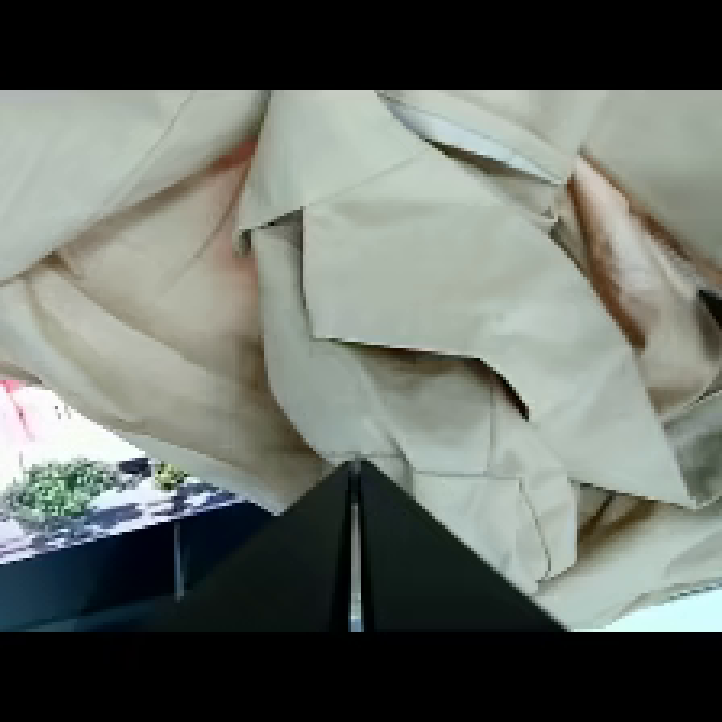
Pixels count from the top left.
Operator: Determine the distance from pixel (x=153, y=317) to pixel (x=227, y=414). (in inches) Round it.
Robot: 2
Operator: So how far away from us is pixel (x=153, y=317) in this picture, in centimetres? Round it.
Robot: 28
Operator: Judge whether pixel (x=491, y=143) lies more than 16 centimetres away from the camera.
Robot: Yep
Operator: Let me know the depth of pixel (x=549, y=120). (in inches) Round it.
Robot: 10
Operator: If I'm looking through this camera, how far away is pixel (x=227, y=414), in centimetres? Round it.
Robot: 29
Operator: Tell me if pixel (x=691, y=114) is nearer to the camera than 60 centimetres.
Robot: Yep
